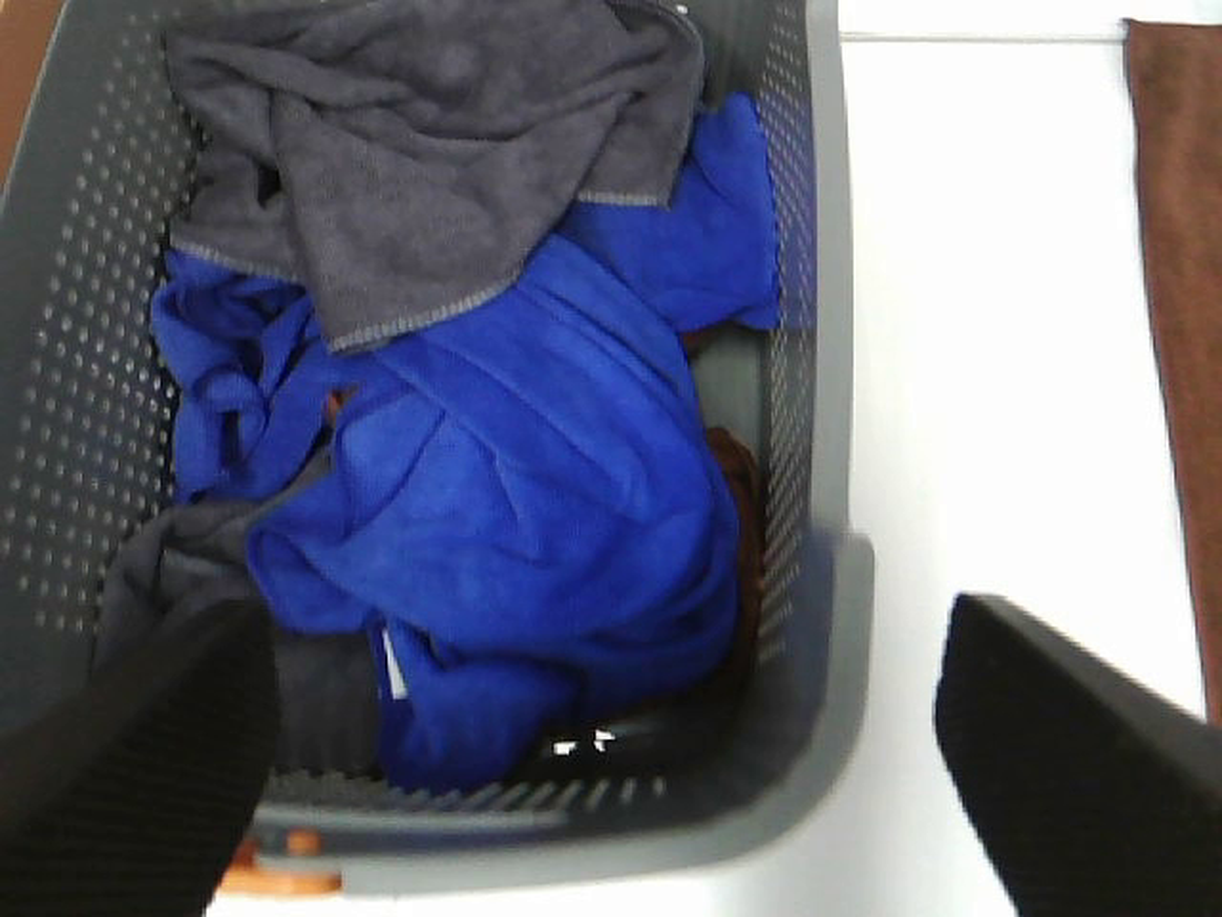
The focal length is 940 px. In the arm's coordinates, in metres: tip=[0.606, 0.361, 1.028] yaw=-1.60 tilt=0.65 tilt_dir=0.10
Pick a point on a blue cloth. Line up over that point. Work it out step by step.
Blue cloth: at (520, 514)
Where the gripper would land: (652, 683)
Offset right in the picture ≈ -0.047 m
Offset up in the picture ≈ 0.058 m
Picture right, in the arm's axes = (cos(yaw), sin(yaw)) = (cos(-1.60), sin(-1.60)) = (-0.029, -1.000)
Picture up, in the arm's axes = (-sin(yaw), cos(yaw)) = (1.000, -0.029)
Move = offset right · picture right + offset up · picture up = -0.047 · (-0.029, -1.000) + 0.058 · (1.000, -0.029) = (0.059, 0.045) m
Target = tip + move = (0.606, 0.361) + (0.059, 0.045) = (0.665, 0.406) m
Distance to move = √(0.059² + 0.045²) = 0.074 m
Already lined up (within 0.02 m)? 0.074 ≥ 0.02, so no
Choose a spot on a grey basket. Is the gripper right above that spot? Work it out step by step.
Grey basket: at (100, 176)
Where the gripper would land: (652, 683)
Offset right in the picture ≈ -0.201 m
Offset up in the picture ≈ 0.178 m
Picture right, in the arm's axes = (cos(yaw), sin(yaw)) = (cos(-1.60), sin(-1.60)) = (-0.029, -1.000)
Picture up, in the arm's axes = (-sin(yaw), cos(yaw)) = (1.000, -0.029)
Move = offset right · picture right + offset up · picture up = -0.201 · (-0.029, -1.000) + 0.178 · (1.000, -0.029) = (0.184, 0.196) m
Target = tip + move = (0.606, 0.361) + (0.184, 0.196) = (0.790, 0.557) m
Distance to move = √(0.184² + 0.196²) = 0.269 m
Lined up (within 0.02 m)? 0.269 ≥ 0.02, so no
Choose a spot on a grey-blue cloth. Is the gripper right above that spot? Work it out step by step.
Grey-blue cloth: at (401, 144)
Where the gripper would land: (652, 683)
Offset right in the picture ≈ -0.108 m
Offset up in the picture ≈ 0.224 m
Picture right, in the arm's axes = (cos(yaw), sin(yaw)) = (cos(-1.60), sin(-1.60)) = (-0.029, -1.000)
Picture up, in the arm's axes = (-sin(yaw), cos(yaw)) = (1.000, -0.029)
Move = offset right · picture right + offset up · picture up = -0.108 · (-0.029, -1.000) + 0.224 · (1.000, -0.029) = (0.227, 0.102) m
Target = tip + move = (0.606, 0.361) + (0.227, 0.102) = (0.833, 0.463) m
Distance to move = √(0.227² + 0.102²) = 0.249 m
Lined up (within 0.02 m)? 0.249 ≥ 0.02, so no
